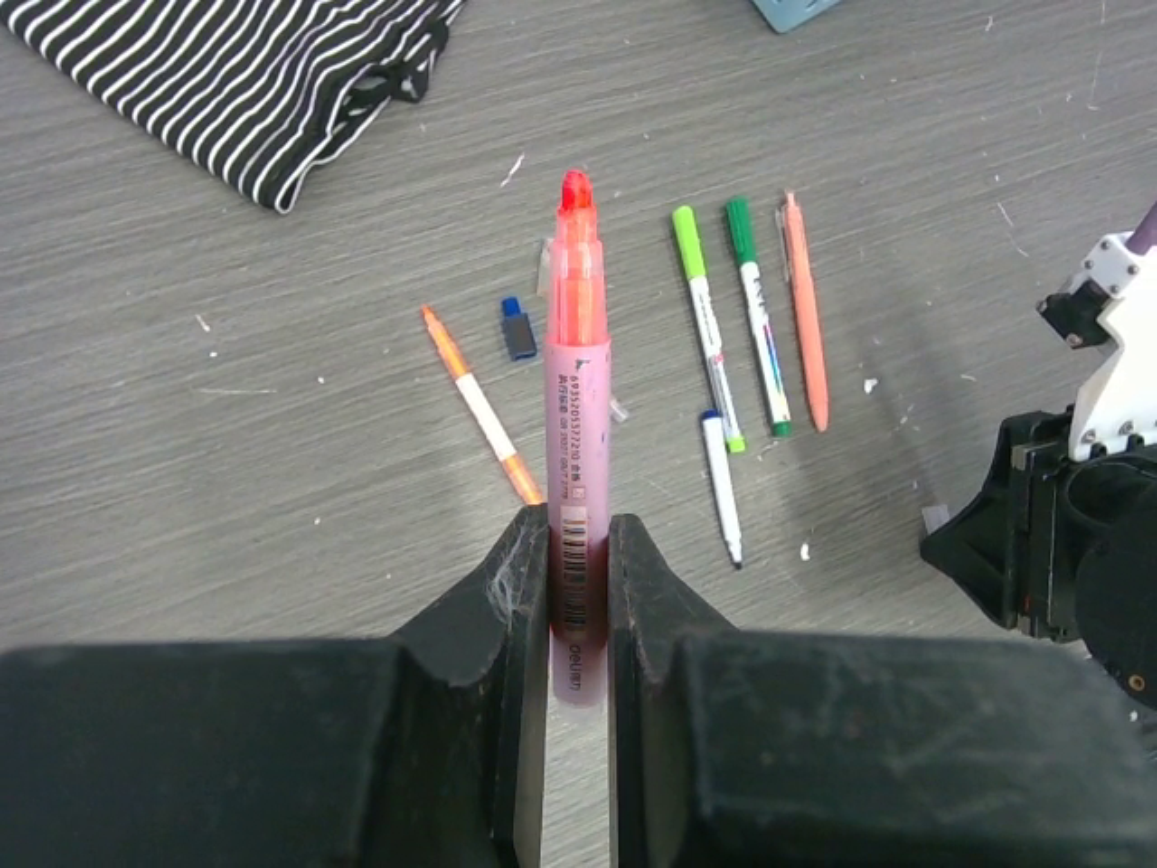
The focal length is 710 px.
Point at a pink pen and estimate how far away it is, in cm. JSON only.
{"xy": [575, 326], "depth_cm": 10.9}
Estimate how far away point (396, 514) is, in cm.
36.3
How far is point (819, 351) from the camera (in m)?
0.403
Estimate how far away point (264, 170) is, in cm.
36.2
